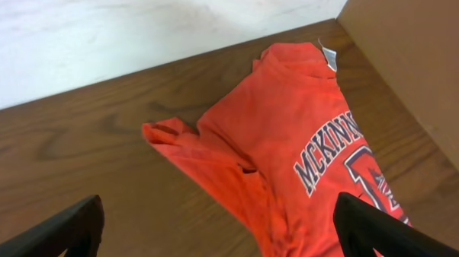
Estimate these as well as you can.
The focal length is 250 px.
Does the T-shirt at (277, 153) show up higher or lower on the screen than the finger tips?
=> higher
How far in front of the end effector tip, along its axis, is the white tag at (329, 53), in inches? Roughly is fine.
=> about 15 in
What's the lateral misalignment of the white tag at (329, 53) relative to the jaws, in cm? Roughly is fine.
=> 20 cm right
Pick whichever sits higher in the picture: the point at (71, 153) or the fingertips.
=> the point at (71, 153)
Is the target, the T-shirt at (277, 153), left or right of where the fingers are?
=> right
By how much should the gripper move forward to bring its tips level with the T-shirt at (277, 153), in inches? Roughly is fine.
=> about 9 in
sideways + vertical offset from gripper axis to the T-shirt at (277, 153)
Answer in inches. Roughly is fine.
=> 3 in right, then 4 in down
